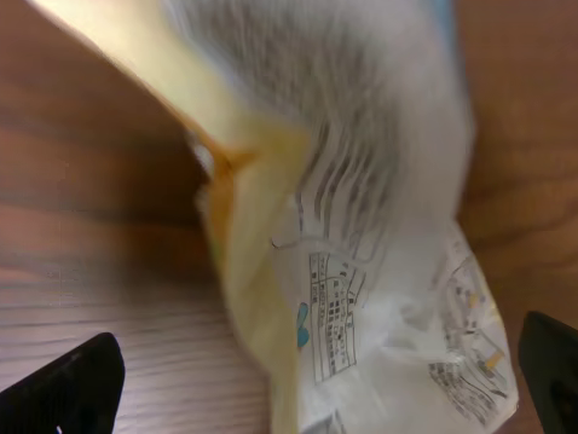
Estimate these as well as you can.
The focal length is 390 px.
wrist-cam gripper alignment to the packet @ (x=308, y=87) (inches; positive means right and down): (0.0, -2.1)
TCP to the packet @ (x=308, y=87) along tool axis (inches): 3.5
